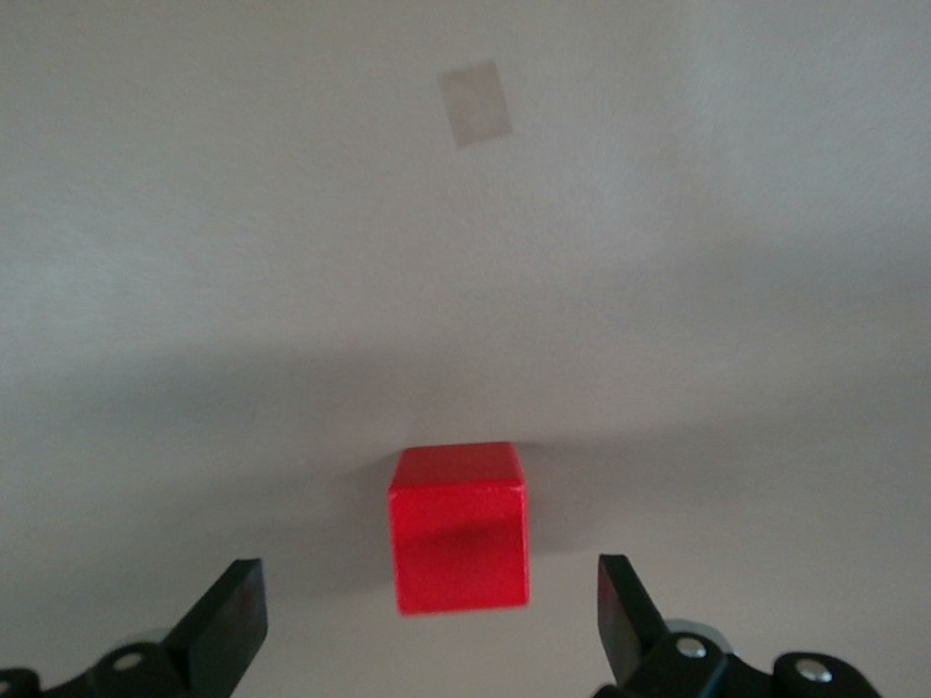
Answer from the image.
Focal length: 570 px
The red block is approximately 5 centimeters in width.
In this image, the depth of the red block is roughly 20 centimeters.
